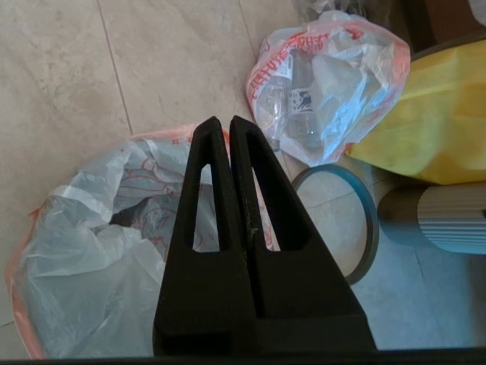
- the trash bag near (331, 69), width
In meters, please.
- about 0.24 meters
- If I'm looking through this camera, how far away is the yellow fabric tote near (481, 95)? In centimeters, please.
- about 63 centimeters
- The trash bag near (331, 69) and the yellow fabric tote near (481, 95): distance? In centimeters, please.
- about 23 centimeters
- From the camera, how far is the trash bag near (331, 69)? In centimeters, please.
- about 69 centimeters
